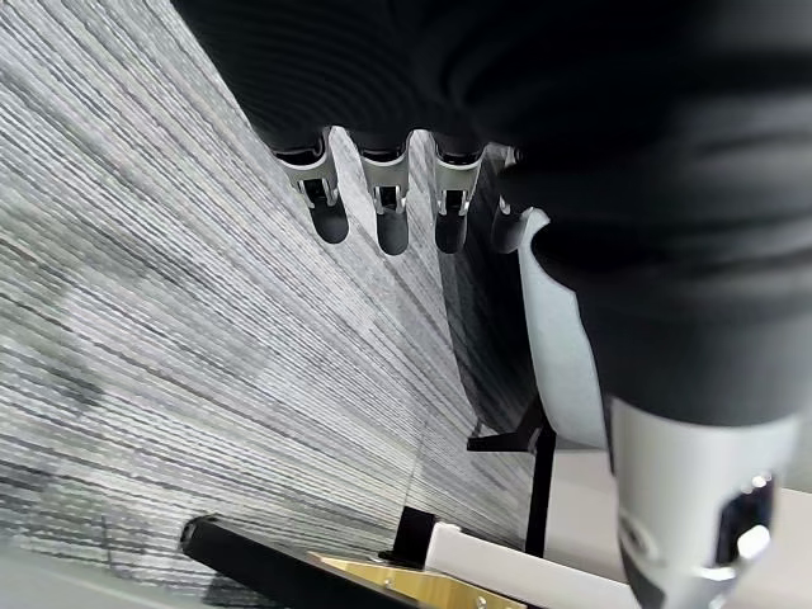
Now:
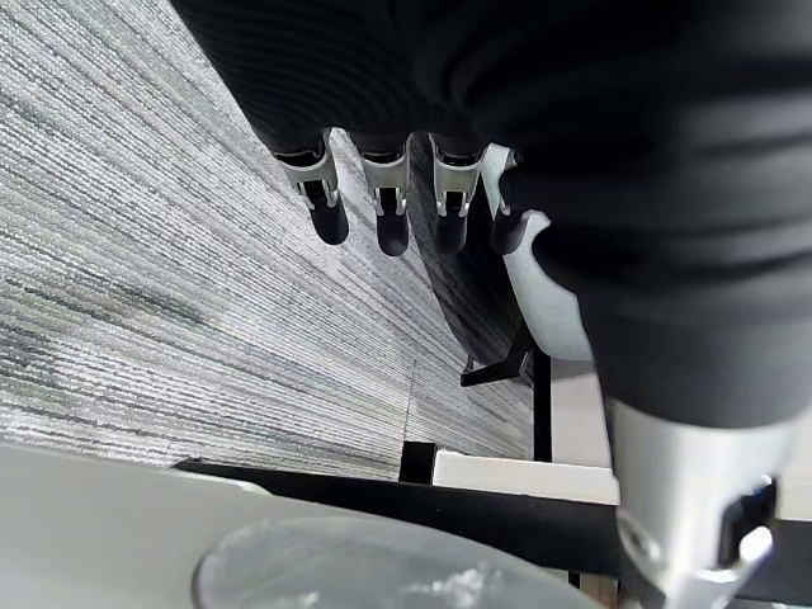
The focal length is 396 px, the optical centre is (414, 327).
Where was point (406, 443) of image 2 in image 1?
[406, 508]
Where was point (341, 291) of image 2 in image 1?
[369, 350]
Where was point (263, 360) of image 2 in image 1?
[287, 418]
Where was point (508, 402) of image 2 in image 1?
[509, 469]
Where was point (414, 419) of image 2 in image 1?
[416, 483]
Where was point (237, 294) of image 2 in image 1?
[276, 352]
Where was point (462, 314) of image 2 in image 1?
[478, 376]
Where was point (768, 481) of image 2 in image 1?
on the gripper
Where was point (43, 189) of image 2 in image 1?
[127, 251]
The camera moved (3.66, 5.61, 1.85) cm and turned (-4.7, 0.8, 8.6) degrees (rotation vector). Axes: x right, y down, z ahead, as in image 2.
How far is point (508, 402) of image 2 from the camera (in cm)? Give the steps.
Match in image 1: (509, 469)
Lens distortion: small
With the camera's turn undone = (509, 469) rotated by (4.7, -0.8, -8.6) degrees = (518, 418)
Parallax in y = 418 - 402 = 16 px
Pixels from centre = 418 - 327 = 91 px
Depth = (focal length * move down - pixels from centre * move ahead) / parallax = (396 * 5.61 - 91 * 1.85) / 16 = (2221.56 - 168.35) / 16 = 2053.21 / 16 = 128.3 cm
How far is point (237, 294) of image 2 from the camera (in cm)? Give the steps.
Match in image 1: (276, 352)
Lens distortion: small
With the camera's turn undone = (276, 352) rotated by (4.7, -0.8, -8.6) degrees = (273, 340)
Parallax in y = 340 - 294 = 46 px
Pixels from centre = 340 - 327 = 13 px
Depth = (focal length * move down - pixels from centre * move ahead) / parallax = (396 * 5.61 - 13 * 1.85) / 46 = (2221.56 - 24.05) / 46 = 2197.51 / 46 = 47.8 cm
